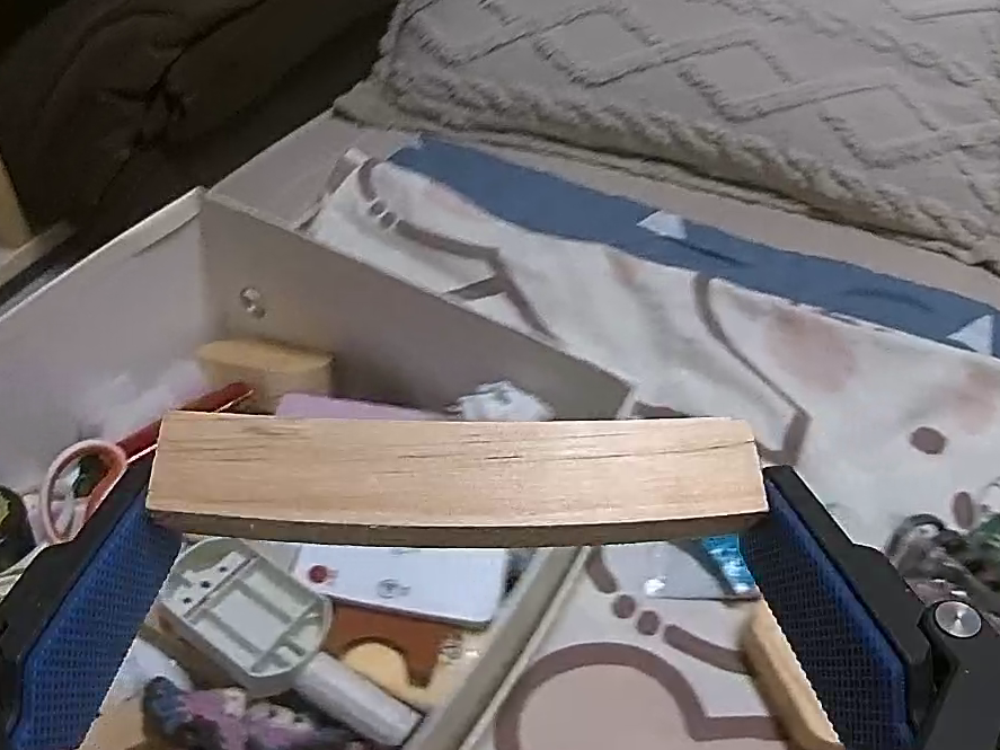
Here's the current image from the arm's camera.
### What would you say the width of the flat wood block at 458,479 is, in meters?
Something like 0.019 meters.

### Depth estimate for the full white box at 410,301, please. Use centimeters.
Somewhere near 31.4 centimeters.

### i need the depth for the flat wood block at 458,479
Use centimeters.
The depth is 10.1 centimeters.

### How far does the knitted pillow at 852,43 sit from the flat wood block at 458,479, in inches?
About 23.7 inches, straight-line.

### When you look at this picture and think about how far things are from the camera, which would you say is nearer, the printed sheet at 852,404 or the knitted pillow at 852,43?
The printed sheet.

